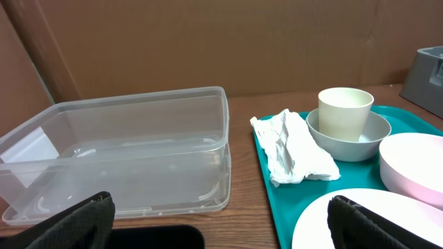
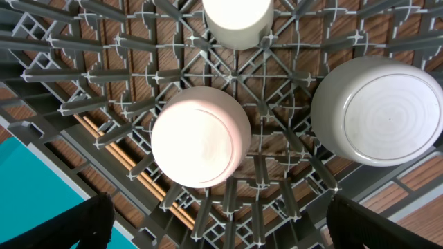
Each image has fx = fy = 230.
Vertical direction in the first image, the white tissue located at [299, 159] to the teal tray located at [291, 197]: down.
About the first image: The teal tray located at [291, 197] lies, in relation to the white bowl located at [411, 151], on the left side of it in the image.
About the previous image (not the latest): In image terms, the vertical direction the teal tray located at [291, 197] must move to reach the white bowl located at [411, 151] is up.
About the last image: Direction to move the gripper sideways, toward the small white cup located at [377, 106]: right.
